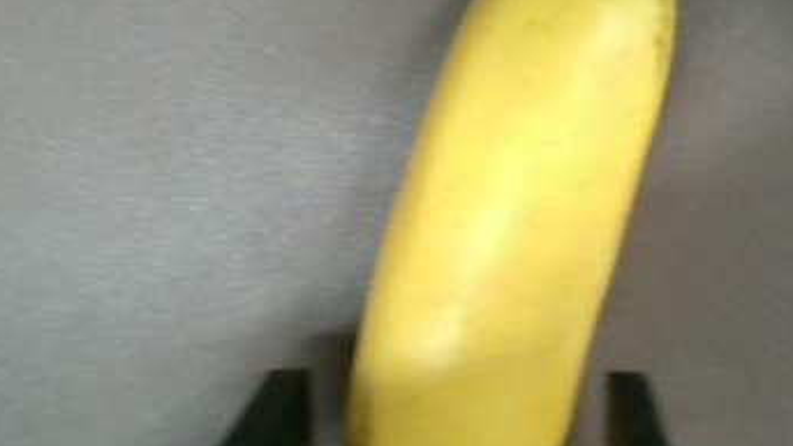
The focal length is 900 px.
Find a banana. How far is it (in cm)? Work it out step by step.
Position in the image: (500, 243)
Edge pixels: (379, 252), (605, 290)
Apparent size = √((605 − 379)² + (290 − 252)²) = 229 px
Real size ≈ 3.6 cm
Depth = focal length × real size / apparent size = 900 × 3.6 / 229 = 14.1 cm
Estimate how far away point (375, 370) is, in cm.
13.8
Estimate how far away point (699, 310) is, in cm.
17.2
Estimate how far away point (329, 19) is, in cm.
16.9
